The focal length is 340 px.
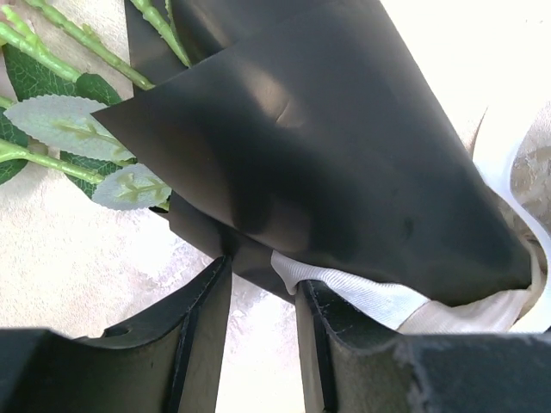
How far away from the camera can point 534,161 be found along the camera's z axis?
0.17 m

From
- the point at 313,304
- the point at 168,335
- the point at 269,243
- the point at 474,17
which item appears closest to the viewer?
the point at 168,335

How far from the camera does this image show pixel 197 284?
10.8cm

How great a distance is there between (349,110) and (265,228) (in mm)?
50

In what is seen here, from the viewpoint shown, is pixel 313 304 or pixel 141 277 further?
pixel 141 277

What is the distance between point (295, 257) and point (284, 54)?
0.07 m

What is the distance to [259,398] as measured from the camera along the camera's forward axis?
0.641 feet

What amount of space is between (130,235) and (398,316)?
130 millimetres

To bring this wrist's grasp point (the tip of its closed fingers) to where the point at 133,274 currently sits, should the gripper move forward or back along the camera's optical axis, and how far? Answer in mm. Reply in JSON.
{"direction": "forward", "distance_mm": 23}

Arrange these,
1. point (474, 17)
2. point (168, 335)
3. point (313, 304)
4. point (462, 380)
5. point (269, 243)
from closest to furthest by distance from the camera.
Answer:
1. point (462, 380)
2. point (168, 335)
3. point (313, 304)
4. point (269, 243)
5. point (474, 17)

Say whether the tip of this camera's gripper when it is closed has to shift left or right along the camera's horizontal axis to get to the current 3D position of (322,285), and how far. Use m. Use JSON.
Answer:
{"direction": "right", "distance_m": 0.021}

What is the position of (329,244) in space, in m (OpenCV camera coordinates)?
(0.018, 0.013, 0.125)

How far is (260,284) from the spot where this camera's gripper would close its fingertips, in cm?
2.0

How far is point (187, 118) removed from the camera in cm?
9.8

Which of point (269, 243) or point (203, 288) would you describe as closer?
point (203, 288)

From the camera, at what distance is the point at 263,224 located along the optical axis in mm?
122

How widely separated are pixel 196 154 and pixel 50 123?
0.190 feet

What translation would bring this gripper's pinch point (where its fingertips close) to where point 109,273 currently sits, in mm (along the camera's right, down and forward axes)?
(-80, 8, 23)

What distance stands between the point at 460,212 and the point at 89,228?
16.8 centimetres

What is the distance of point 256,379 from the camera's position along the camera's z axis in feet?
0.63

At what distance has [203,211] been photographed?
0.13 meters

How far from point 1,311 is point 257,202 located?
15.8cm

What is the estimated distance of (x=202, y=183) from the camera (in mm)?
113

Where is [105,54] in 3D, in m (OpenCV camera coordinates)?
(-0.075, -0.066, 0.141)

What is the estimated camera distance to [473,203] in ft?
0.43

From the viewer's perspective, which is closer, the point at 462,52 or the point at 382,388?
the point at 382,388

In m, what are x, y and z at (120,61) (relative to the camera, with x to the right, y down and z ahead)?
(-0.069, -0.064, 0.143)
